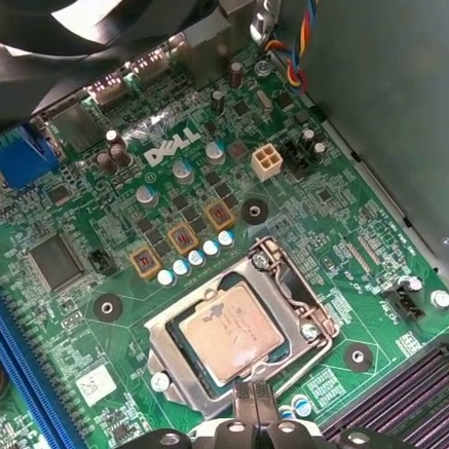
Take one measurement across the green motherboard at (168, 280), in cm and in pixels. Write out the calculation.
True size ≈ 16.1 cm
Endpoints: (43, 368), (348, 154)
Apparent size = √((348 − 43)² + (368 − 154)²) = 373 px
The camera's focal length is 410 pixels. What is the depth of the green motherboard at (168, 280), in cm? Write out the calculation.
Depth = focal length × true size / apparent size = 410 × 16.1 / 373 = 17.7 cm
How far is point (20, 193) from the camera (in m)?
0.179
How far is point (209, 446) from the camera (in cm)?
10.3
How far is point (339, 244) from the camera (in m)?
0.177
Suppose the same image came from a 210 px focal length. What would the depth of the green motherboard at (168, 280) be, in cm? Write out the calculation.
Depth = focal length × true size / apparent size = 210 × 16.1 / 373 = 9.1 cm
